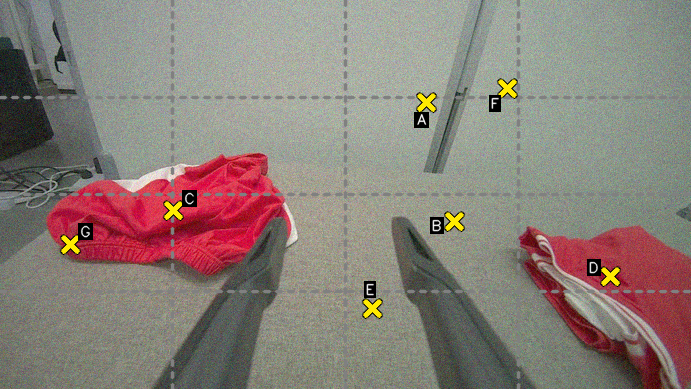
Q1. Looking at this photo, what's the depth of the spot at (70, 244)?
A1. 9.2 in

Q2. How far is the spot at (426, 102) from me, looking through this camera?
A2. 29.1 in

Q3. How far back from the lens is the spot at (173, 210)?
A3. 10.0 in

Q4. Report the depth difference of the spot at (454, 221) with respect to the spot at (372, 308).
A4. 4.8 in

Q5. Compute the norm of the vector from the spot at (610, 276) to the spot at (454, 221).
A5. 6.3 in

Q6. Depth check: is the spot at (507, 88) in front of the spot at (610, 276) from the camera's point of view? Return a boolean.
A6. false

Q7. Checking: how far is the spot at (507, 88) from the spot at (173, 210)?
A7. 33.6 in

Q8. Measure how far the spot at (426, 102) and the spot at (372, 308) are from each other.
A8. 26.3 in

